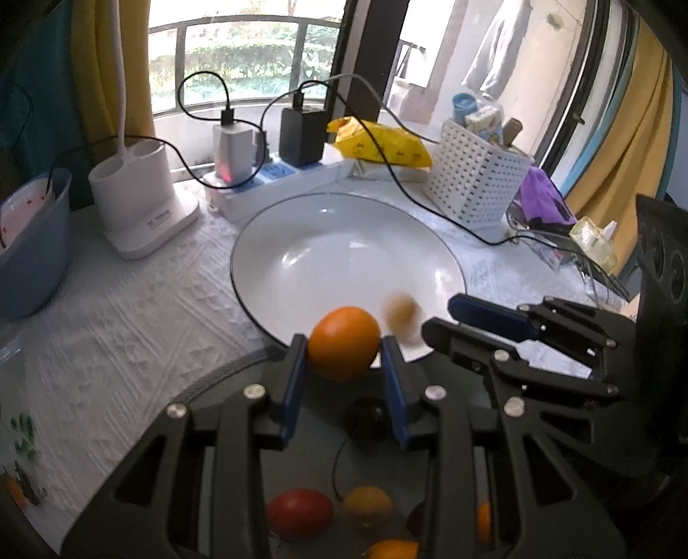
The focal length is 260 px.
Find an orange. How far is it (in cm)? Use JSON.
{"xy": [345, 340], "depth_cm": 10.7}
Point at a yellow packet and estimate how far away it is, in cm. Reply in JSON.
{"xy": [402, 148], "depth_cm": 31.6}
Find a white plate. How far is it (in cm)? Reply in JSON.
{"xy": [311, 255], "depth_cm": 21.8}
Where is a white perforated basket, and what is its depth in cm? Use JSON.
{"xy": [474, 181], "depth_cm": 25.7}
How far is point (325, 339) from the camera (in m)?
0.108
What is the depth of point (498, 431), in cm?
6.0
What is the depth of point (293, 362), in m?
0.096
